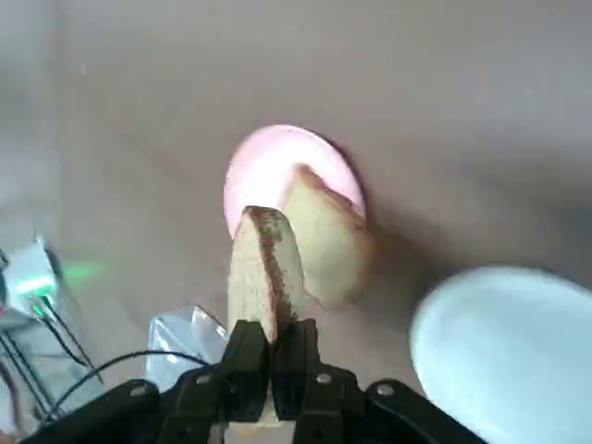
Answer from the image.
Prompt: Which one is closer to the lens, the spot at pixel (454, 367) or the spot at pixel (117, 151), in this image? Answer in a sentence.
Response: Weighing the spot at pixel (454, 367) against the spot at pixel (117, 151) for camera distance, the nearer is the spot at pixel (454, 367).

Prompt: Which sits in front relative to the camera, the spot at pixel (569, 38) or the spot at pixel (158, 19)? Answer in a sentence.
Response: Between the spot at pixel (569, 38) and the spot at pixel (158, 19), the one closer to the camera is the spot at pixel (569, 38).

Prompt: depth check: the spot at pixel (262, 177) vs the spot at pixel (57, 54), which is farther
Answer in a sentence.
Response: Between the spot at pixel (262, 177) and the spot at pixel (57, 54), the one lying at greater depth is the spot at pixel (57, 54).

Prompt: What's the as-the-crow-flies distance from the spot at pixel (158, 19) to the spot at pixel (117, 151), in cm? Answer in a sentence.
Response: The vector from the spot at pixel (158, 19) to the spot at pixel (117, 151) has a length of 26.0 cm.

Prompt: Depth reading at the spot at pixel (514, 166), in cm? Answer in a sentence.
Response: By my estimate, the spot at pixel (514, 166) is 29.1 cm from the camera.

